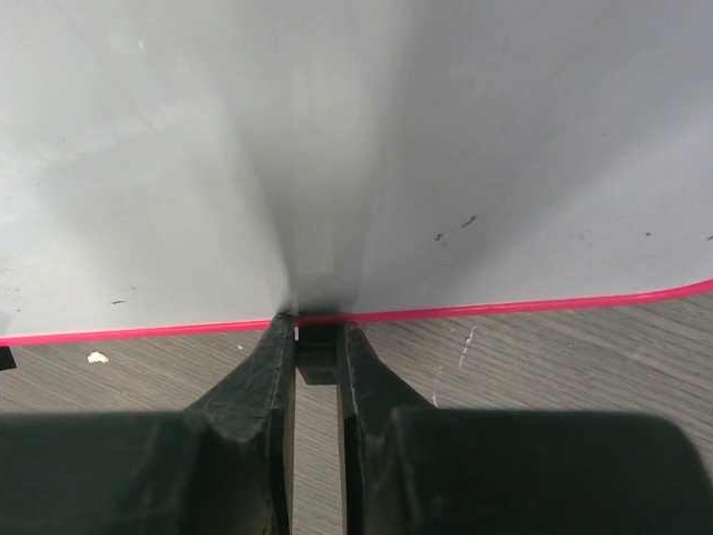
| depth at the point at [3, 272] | 13 centimeters |
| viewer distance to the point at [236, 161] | 10 centimeters |
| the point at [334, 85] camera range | 8 centimeters |
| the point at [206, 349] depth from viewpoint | 19 centimeters |
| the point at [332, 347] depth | 14 centimeters |
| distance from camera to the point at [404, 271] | 14 centimeters |
